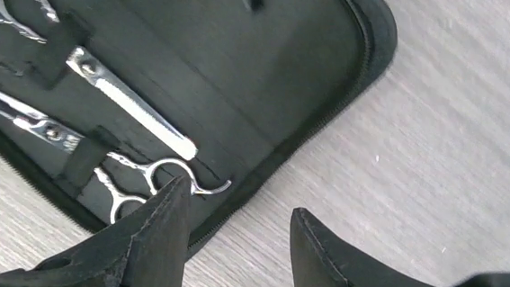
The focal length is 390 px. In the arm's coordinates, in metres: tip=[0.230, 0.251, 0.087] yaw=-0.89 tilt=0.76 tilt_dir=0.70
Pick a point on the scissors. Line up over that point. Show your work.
Scissors: at (28, 119)
Going straight down, the gripper lands at: (241, 184)
Error right in the picture ≈ -0.119 m
Error up in the picture ≈ 0.037 m
Picture right, in the arm's axes = (cos(yaw), sin(yaw)) = (cos(-0.89), sin(-0.89)) = (0.629, -0.777)
Picture up, in the arm's axes = (-sin(yaw), cos(yaw)) = (0.777, 0.629)
Move = error right × picture right + error up × picture up = -0.119 × (0.629, -0.777) + 0.037 × (0.777, 0.629) = (-0.046, 0.116) m
New position = tip + move = (0.230, 0.251) + (-0.046, 0.116) = (0.184, 0.367) m
Length of the move = √((-0.046)² + 0.116²) = 0.125 m
Already lined up (within 0.02 m)? 0.125 ≥ 0.02, so no
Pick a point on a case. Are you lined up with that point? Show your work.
Case: at (248, 75)
Going straight down, the gripper lands at: (241, 184)
Error right in the picture ≈ 0.003 m
Error up in the picture ≈ 0.062 m
Picture right, in the arm's axes = (cos(yaw), sin(yaw)) = (cos(-0.89), sin(-0.89)) = (0.629, -0.777)
Picture up, in the arm's axes = (-sin(yaw), cos(yaw)) = (0.777, 0.629)
Move = error right × picture right + error up × picture up = 0.003 × (0.629, -0.777) + 0.062 × (0.777, 0.629) = (0.050, 0.037) m
New position = tip + move = (0.230, 0.251) + (0.050, 0.037) = (0.280, 0.288) m
Length of the move = √(0.050² + 0.037²) = 0.062 m
Lined up (within 0.02 m)? 0.062 ≥ 0.02, so no
